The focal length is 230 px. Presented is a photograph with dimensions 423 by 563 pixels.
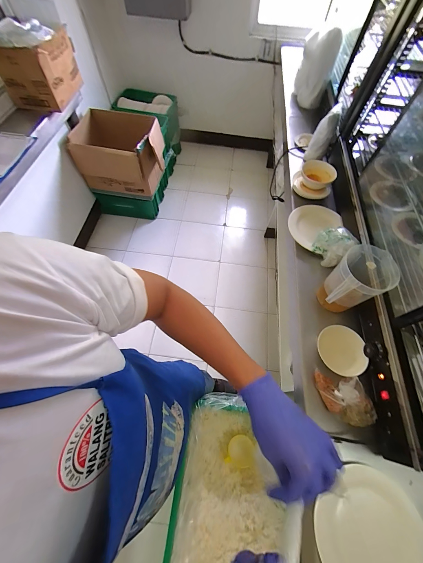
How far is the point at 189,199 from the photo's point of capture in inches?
79.80

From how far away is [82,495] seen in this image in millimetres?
214

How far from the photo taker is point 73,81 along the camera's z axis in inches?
41.20

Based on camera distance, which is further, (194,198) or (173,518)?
(194,198)

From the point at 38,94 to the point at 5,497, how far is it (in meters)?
1.381

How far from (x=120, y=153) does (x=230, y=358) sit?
1.432 m

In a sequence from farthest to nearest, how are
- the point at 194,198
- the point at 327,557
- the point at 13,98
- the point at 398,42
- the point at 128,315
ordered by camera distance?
1. the point at 194,198
2. the point at 13,98
3. the point at 398,42
4. the point at 327,557
5. the point at 128,315

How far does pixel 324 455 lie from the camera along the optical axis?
29.8cm

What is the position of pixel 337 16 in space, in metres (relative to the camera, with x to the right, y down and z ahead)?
(0.726, -1.528, 1.301)

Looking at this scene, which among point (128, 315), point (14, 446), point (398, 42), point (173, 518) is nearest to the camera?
point (14, 446)

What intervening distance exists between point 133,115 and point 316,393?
1793 millimetres

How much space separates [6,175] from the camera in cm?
88.0

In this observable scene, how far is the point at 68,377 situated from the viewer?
7.72 inches

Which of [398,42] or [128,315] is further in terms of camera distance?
[398,42]

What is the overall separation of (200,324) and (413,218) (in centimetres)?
76.7

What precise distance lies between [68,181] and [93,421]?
1740mm

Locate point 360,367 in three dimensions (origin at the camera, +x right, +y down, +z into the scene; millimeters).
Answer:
(404, 232, 611)

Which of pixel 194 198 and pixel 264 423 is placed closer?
pixel 264 423

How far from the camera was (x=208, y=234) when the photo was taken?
1852 millimetres

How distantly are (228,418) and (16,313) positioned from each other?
78.9 cm

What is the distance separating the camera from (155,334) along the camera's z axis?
1.363 meters

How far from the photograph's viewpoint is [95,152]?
133.7 cm

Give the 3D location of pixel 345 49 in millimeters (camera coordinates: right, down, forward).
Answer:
(653, -1128, 1098)
